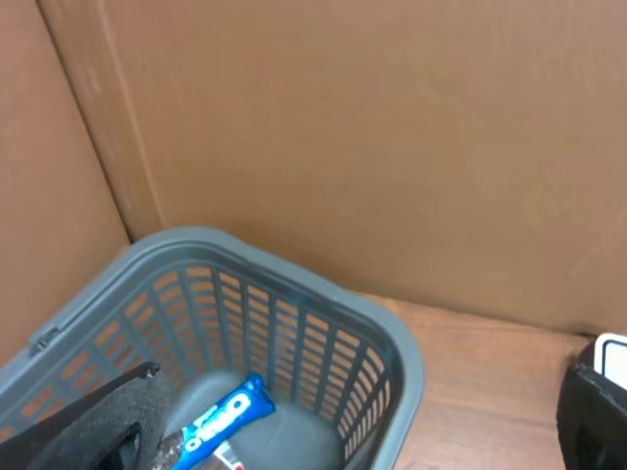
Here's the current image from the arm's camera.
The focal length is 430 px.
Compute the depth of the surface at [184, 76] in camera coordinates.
54.2 cm
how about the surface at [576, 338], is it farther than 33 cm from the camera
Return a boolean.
True
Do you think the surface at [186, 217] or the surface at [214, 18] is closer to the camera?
The surface at [214, 18]
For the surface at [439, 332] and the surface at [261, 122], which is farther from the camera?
The surface at [439, 332]
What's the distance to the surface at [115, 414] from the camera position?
7.8 cm
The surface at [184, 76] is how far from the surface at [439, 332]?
53.5 cm
